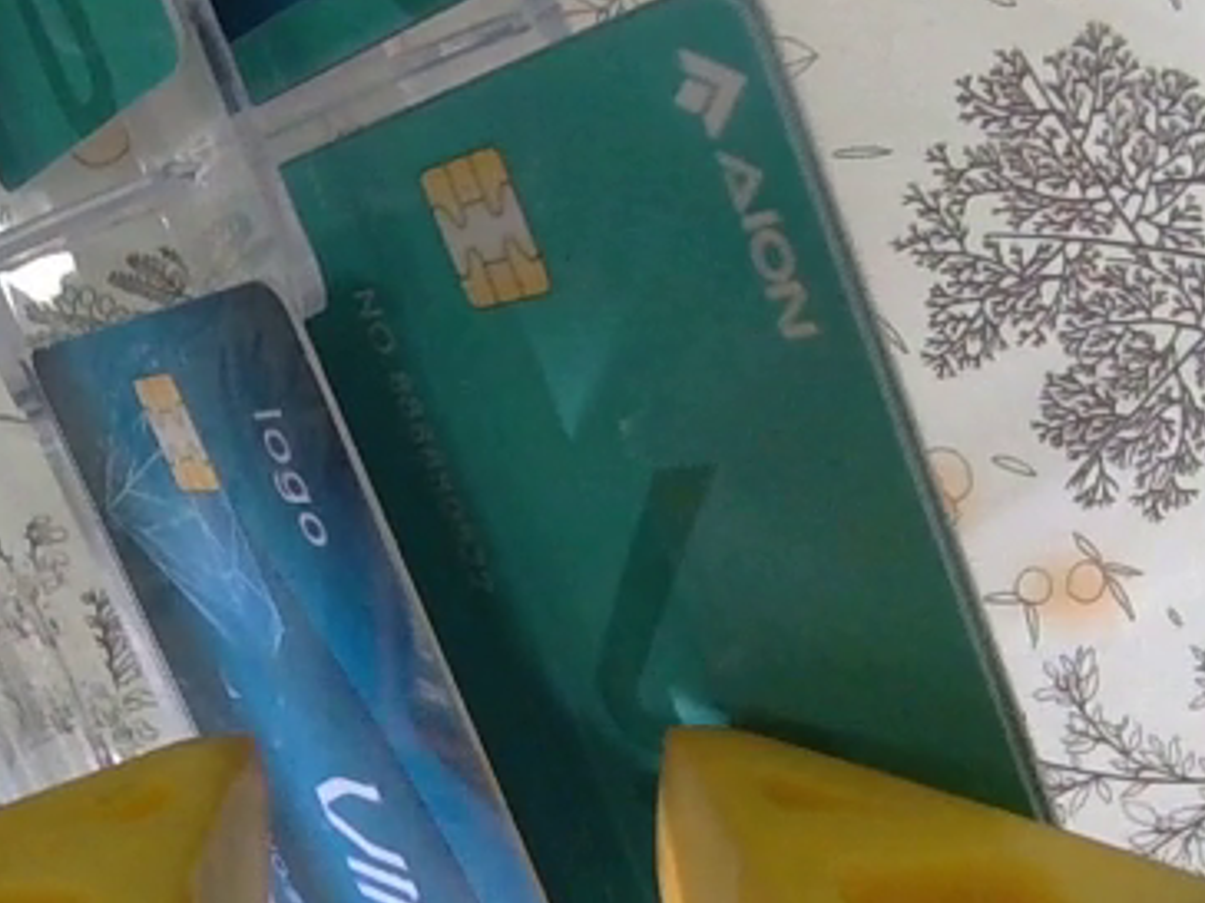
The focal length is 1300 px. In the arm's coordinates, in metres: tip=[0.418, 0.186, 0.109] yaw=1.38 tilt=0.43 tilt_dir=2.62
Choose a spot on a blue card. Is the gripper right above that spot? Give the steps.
Blue card: at (292, 636)
Going straight down, the gripper lands at: (457, 769)
Gap right in the image ≈ -0.012 m
Gap up in the image ≈ 0.008 m
Image right, in the arm's axes = (cos(yaw), sin(yaw)) = (cos(1.38), sin(1.38)) = (0.190, 0.982)
Image up, in the arm's axes = (-sin(yaw), cos(yaw)) = (-0.982, 0.190)
Move = gap right * image right + gap up * image up = -0.012 * (0.190, 0.982) + 0.008 * (-0.982, 0.190) = (-0.010, -0.010) m
Goal = tip + move = (0.418, 0.186) + (-0.010, -0.010) = (0.408, 0.176) m
Distance to move = sqrt((-0.010)^2 + (-0.010)^2) = 0.014 m
Lined up (within 0.02 m)? 0.014 < 0.02, so yes
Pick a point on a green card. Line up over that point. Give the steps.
Green card: at (673, 401)
Going straight down, the gripper lands at: (457, 769)
Gap right in the image ≈ 0.013 m
Gap up in the image ≈ 0.029 m
Image right, in the arm's axes = (cos(yaw), sin(yaw)) = (cos(1.38), sin(1.38)) = (0.190, 0.982)
Image up, in the arm's axes = (-sin(yaw), cos(yaw)) = (-0.982, 0.190)
Move = gap right * image right + gap up * image up = 0.013 * (0.190, 0.982) + 0.029 * (-0.982, 0.190) = (-0.026, 0.018) m
Goal = tip + move = (0.418, 0.186) + (-0.026, 0.018) = (0.392, 0.204) m
Distance to move = sqrt((-0.026)^2 + 0.018^2) = 0.032 m
Already lined up (within 0.02 m)? 0.032 >= 0.02, so no
